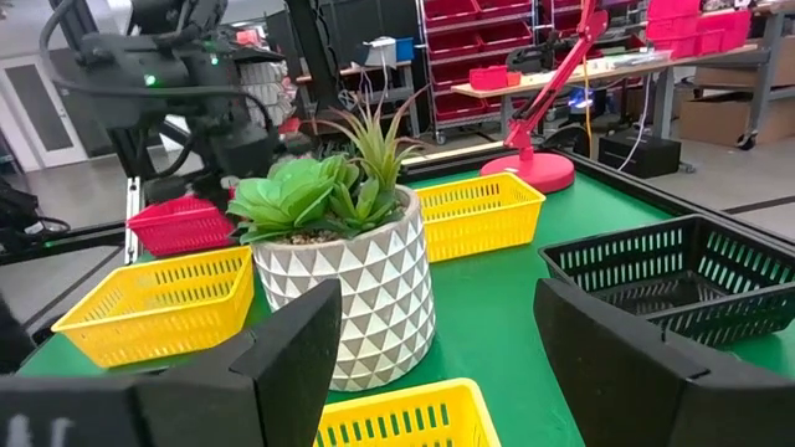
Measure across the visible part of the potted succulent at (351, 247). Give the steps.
True size ≈ 12.1 cm
Edge pixels: (255, 257), (424, 240)
Size in pixels = √((424 - 255)² + (257 - 240)²) = 170 px
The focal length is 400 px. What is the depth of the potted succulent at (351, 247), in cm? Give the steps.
Distance from the camera = focal length · true size / size in pixels = 400 · 12.1 / 170 = 28.5 cm
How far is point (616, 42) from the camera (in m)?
3.406
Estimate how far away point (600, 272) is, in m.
0.364
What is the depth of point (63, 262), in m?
3.190
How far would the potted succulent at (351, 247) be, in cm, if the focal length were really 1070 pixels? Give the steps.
Distance from the camera = focal length · true size / size in pixels = 1070 · 12.1 / 170 = 76.2 cm
